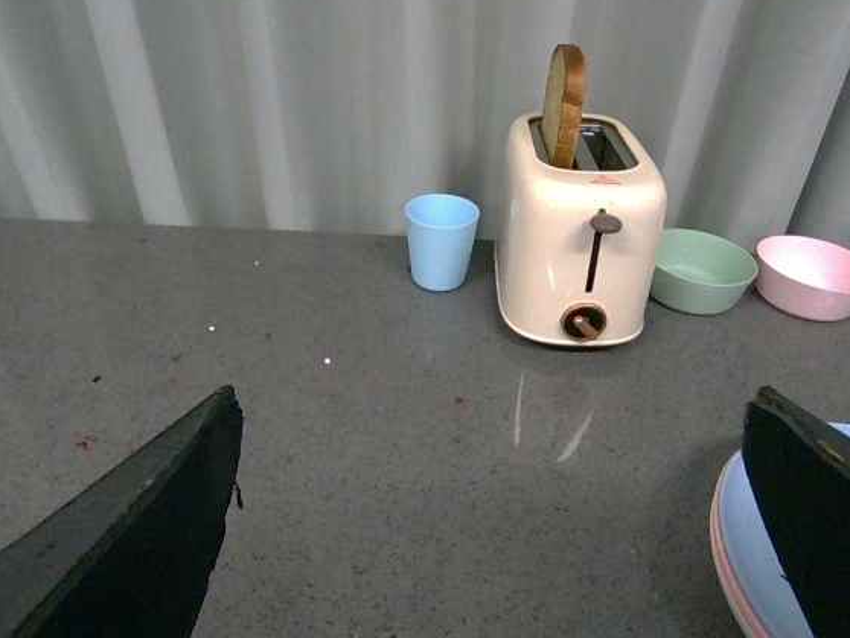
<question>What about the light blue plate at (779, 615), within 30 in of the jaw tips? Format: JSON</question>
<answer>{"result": true}</answer>
